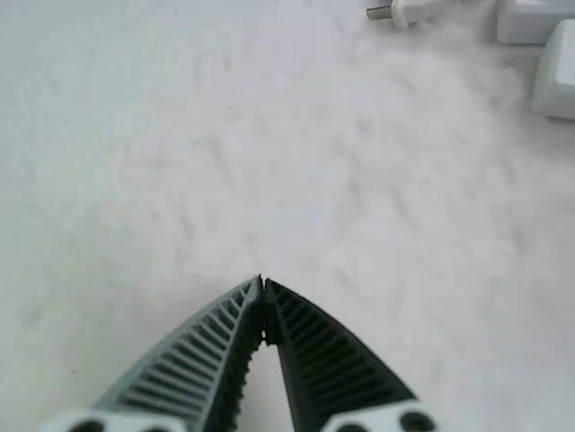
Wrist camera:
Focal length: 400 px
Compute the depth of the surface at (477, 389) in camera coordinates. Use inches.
5.1 inches
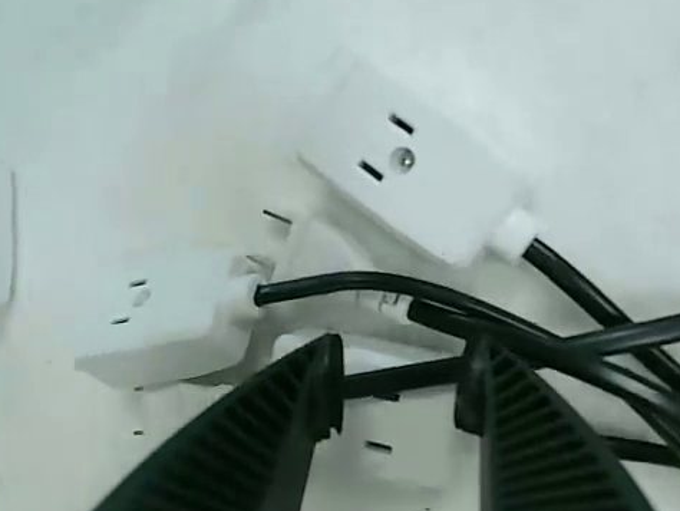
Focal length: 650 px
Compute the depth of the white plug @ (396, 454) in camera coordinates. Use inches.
5.5 inches
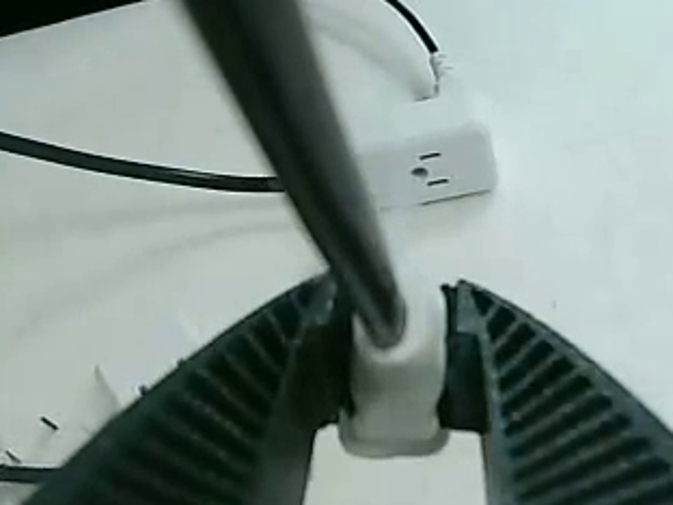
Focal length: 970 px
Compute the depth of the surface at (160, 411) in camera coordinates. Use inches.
4.1 inches
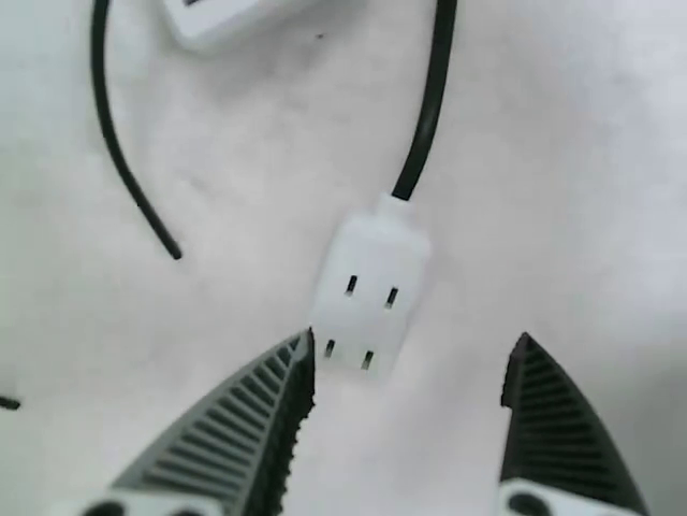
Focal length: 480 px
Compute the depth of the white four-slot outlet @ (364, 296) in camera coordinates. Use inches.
6.5 inches
